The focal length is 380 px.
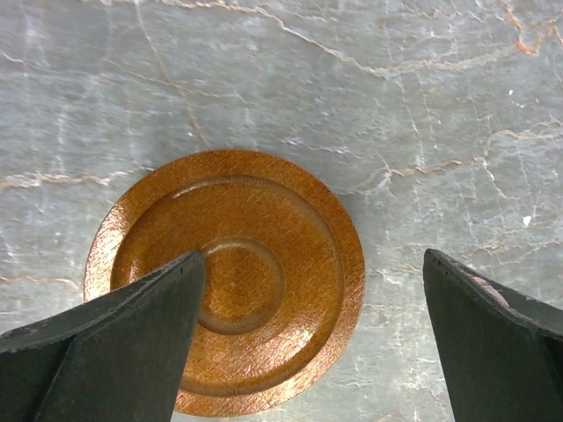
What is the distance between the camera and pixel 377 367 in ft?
0.592

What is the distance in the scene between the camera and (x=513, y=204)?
0.185m

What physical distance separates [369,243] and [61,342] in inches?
5.16

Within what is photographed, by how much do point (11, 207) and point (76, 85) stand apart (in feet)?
0.167

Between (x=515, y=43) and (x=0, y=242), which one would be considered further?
(x=515, y=43)

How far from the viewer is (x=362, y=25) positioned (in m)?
0.165

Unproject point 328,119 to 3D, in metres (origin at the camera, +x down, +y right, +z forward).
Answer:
(-0.040, 0.021, 0.166)

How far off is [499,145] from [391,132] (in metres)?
0.059

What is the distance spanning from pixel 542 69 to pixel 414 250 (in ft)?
0.377

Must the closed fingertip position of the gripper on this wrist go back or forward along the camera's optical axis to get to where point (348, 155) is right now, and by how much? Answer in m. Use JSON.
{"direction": "forward", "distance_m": 0.020}

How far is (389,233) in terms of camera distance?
0.175 m

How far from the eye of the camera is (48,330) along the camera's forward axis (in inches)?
3.16

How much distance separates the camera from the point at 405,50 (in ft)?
0.554

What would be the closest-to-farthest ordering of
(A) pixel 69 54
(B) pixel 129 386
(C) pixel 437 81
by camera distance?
(B) pixel 129 386, (A) pixel 69 54, (C) pixel 437 81

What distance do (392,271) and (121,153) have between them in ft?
0.420

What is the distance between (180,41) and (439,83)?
11.6 cm

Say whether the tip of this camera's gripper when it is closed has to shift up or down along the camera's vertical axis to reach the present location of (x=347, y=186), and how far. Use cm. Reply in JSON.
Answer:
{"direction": "up", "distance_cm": 3.0}

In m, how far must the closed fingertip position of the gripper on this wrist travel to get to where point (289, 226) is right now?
0.017

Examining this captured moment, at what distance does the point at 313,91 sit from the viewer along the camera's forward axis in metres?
0.164

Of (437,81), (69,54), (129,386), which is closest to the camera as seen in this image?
(129,386)

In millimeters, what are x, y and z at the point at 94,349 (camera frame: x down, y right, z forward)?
(28, -37, 79)

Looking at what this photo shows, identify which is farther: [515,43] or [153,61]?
[515,43]

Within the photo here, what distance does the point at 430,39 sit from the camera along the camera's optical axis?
0.170m

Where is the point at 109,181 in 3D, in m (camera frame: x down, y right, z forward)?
(-0.011, -0.066, 0.154)

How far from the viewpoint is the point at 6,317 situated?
15.3 centimetres

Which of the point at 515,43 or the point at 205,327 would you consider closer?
the point at 205,327

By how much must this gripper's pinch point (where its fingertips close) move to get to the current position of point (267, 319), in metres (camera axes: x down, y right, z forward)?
(0.026, -0.017, 0.011)
